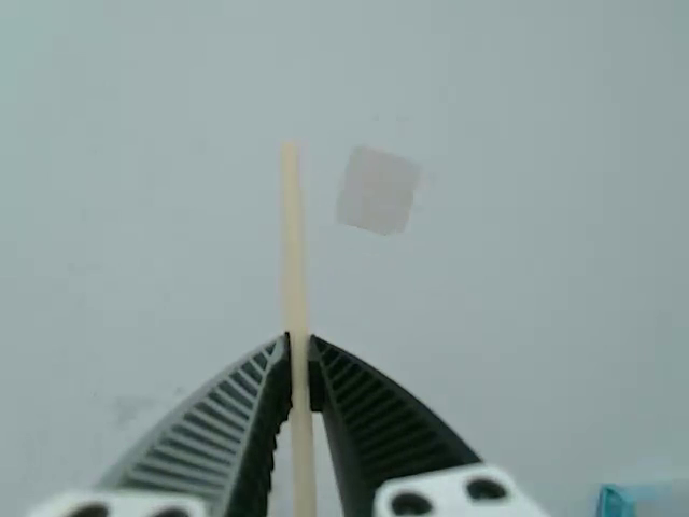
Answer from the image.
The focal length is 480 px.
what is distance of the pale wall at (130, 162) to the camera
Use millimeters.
Approximately 290 millimeters

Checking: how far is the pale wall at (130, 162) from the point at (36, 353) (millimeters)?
Approximately 130 millimeters

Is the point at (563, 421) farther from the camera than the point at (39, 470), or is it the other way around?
The point at (563, 421)

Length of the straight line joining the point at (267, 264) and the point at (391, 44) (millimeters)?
Approximately 170 millimeters

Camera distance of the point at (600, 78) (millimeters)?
Approximately 375 millimeters

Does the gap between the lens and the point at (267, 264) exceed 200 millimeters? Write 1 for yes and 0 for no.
1

